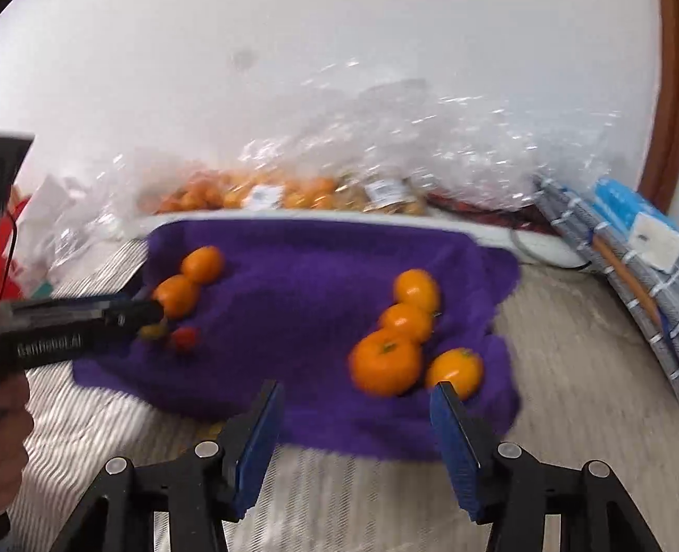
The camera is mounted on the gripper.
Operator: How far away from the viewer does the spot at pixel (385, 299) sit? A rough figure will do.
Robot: 27 cm.
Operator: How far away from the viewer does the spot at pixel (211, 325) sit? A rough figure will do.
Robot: 26 cm.
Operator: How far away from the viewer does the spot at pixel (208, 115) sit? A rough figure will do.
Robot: 44 cm.
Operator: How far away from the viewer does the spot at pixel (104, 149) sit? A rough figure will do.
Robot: 48 cm.
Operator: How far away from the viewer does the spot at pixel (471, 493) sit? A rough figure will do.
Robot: 6 cm.
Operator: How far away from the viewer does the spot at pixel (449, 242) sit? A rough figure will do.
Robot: 29 cm.
